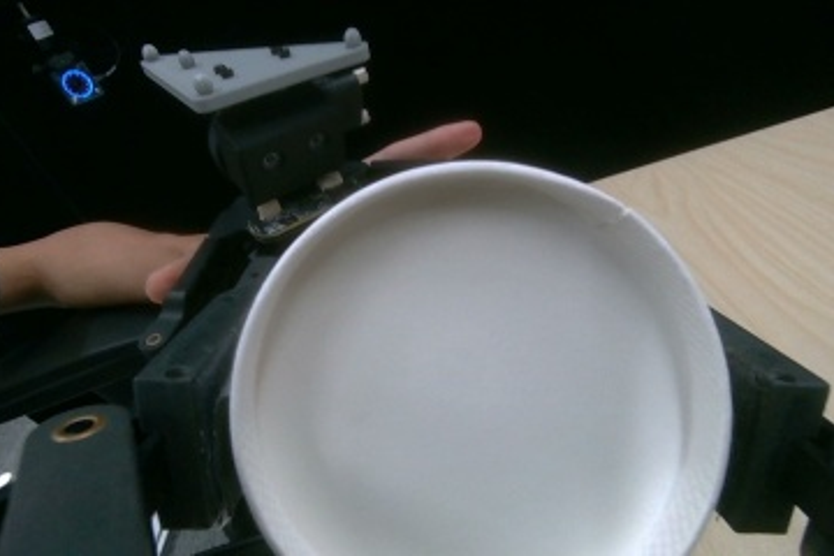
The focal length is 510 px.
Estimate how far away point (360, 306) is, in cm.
7.6
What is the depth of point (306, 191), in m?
0.194
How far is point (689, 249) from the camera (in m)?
0.336
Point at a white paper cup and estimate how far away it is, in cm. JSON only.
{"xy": [480, 411], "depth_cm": 7.6}
